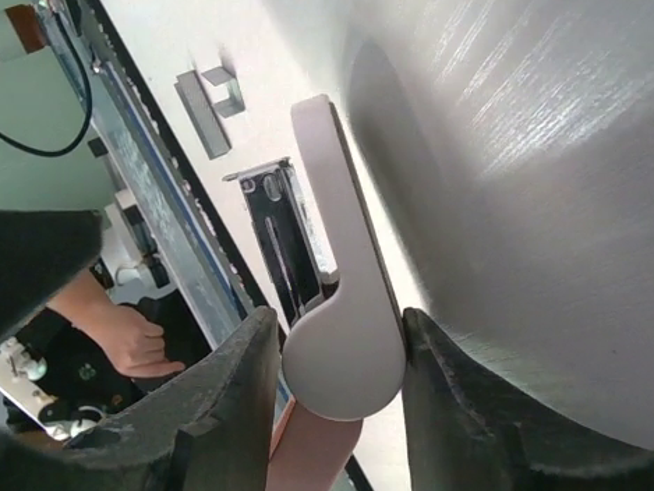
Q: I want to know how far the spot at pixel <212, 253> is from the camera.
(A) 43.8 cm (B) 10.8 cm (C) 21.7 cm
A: (A)
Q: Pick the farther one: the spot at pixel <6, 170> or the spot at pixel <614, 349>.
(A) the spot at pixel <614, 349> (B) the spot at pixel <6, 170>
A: (B)
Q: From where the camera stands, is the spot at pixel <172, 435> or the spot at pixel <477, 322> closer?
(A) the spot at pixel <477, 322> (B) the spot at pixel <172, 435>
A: (B)
